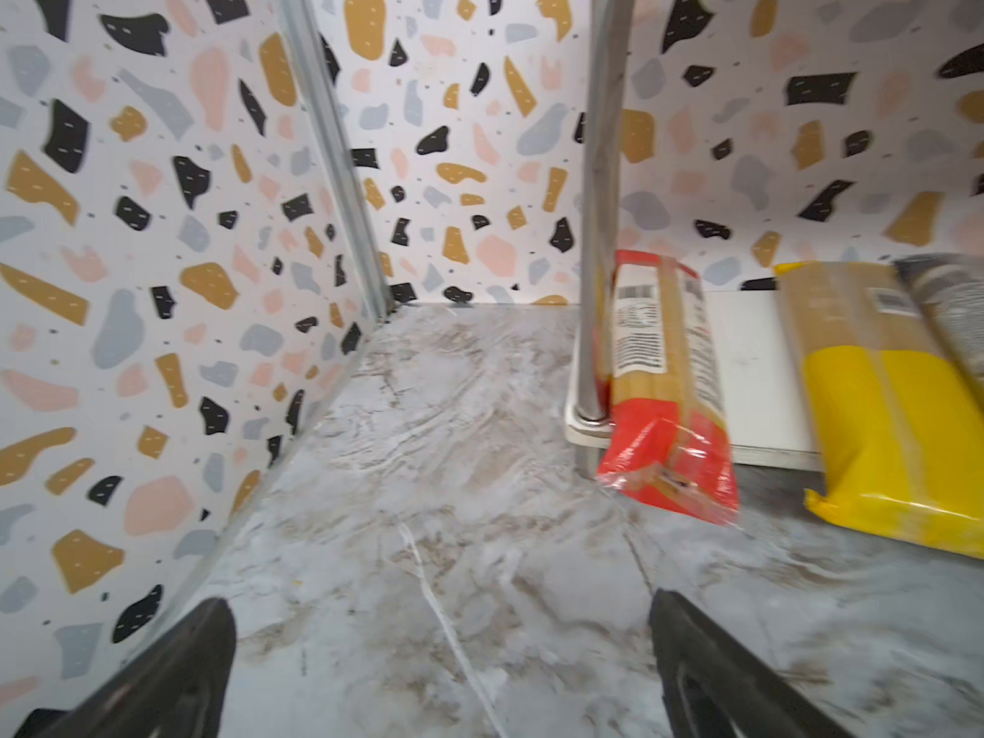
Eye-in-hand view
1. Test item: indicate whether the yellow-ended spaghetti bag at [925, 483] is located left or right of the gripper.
right
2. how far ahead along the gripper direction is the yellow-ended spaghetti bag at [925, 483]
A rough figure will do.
4 in
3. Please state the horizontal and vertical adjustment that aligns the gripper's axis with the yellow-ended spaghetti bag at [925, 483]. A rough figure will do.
10 in to the right, 2 in down
